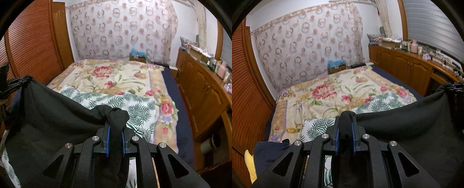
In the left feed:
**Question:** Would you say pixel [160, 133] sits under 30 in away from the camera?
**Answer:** Yep.

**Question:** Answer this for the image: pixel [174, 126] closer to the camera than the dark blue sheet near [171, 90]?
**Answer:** Yep.

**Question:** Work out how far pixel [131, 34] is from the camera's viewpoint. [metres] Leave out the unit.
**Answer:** 1.456

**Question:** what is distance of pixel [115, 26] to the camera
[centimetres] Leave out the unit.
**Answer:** 139.0

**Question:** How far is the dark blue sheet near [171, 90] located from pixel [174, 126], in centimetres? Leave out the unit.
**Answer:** 51.3

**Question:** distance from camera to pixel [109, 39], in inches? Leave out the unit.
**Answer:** 63.6

